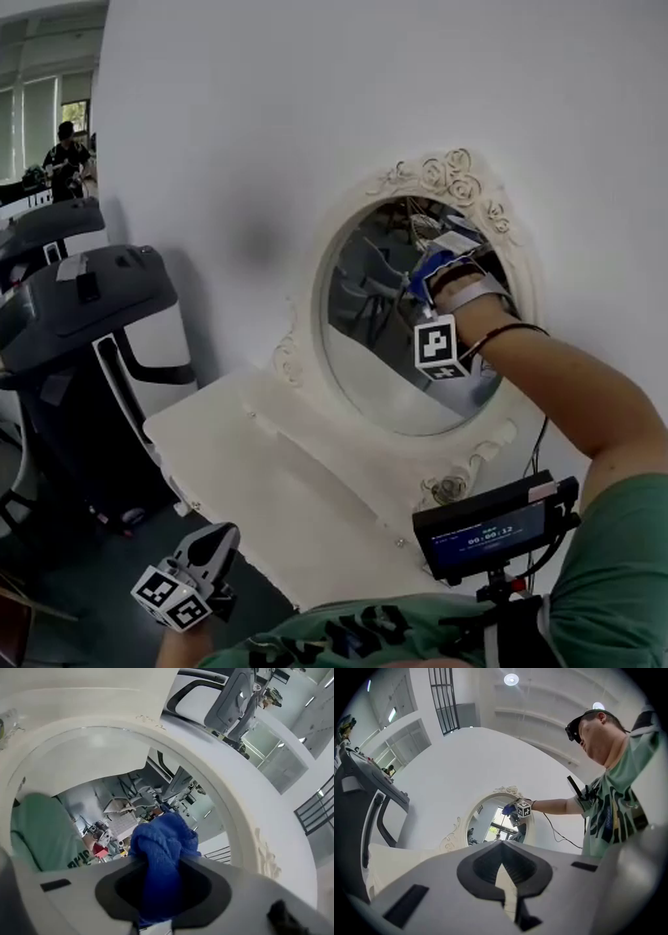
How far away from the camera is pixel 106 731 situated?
0.297 metres

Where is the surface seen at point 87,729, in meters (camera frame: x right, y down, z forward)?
(-0.266, -0.248, 0.251)

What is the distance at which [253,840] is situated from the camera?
0.497 feet

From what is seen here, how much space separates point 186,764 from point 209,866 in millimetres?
306

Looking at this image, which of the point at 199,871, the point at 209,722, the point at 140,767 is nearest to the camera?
the point at 199,871

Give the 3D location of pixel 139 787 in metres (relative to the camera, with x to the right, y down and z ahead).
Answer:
(-0.421, -0.222, 1.516)

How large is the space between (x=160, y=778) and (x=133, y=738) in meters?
0.732

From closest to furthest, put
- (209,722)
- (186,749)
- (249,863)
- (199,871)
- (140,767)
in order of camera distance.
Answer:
(199,871), (249,863), (186,749), (209,722), (140,767)

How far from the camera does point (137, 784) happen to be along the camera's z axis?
1.515m

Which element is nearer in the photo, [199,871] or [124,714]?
[199,871]

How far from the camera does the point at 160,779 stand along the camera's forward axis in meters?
1.068

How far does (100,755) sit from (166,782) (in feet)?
2.144

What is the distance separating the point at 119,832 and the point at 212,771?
2613 mm

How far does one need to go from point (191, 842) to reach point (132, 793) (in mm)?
1696

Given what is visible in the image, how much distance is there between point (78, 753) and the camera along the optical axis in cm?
41.4

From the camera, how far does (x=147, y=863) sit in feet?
0.274

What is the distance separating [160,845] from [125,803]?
184.8 centimetres

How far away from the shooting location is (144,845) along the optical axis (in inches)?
3.52

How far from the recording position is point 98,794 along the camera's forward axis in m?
1.681

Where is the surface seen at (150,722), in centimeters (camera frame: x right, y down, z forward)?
(-7.2, -35.9, 39.2)

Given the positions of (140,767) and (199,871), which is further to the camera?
(140,767)

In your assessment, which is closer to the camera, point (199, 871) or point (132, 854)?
point (199, 871)

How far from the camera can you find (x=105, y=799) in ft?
5.304
